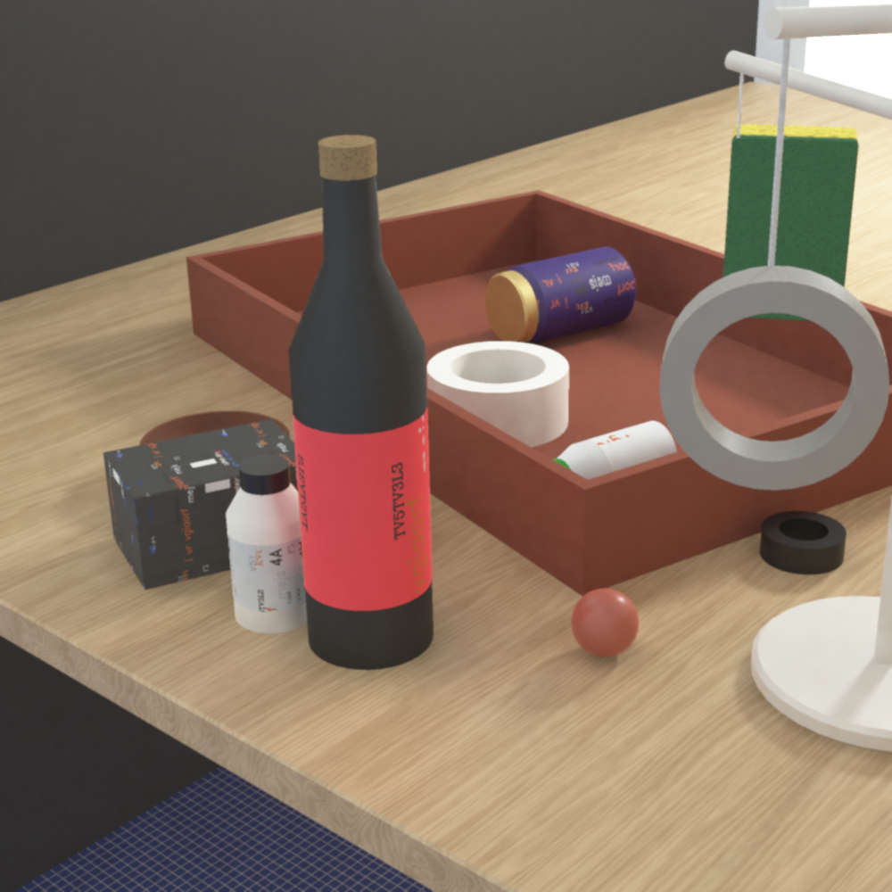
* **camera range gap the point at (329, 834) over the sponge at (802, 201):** 0.981 m.
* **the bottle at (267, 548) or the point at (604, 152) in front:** The bottle at (267, 548).
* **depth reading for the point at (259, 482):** 0.881 m.
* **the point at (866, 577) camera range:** 0.959 m.
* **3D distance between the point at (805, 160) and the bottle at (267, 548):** 0.378 m.
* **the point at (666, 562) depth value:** 0.976 m.
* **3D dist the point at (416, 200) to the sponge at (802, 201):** 1.050 m.
